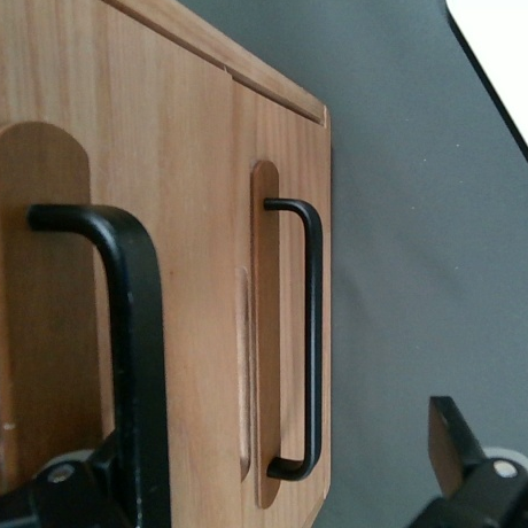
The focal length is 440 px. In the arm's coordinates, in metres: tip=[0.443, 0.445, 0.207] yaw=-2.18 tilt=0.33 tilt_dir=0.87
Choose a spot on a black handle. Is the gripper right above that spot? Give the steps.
Black handle: pixel (287, 470)
Where the gripper would land: (401, 289)
Offset right in the image ≈ -0.048 m
Offset up in the image ≈ -0.092 m
Image right, in the arm's axes = (cos(yaw), sin(yaw)) = (cos(-2.18), sin(-2.18)) = (-0.572, -0.820)
Image up, in the arm's axes = (-sin(yaw), cos(yaw)) = (0.820, -0.572)
Move = offset right × image right + offset up × image up = -0.048 × (-0.572, -0.820) + (-0.092) × (0.820, -0.572) = (-0.048, 0.092) m
New position = tip + move = (0.443, 0.445) + (-0.048, 0.092) = (0.395, 0.537) m
Length of the move = √((-0.048)² + 0.092²) = 0.104 m
Lined up (within 0.02 m)? 0.104 ≥ 0.02, so no
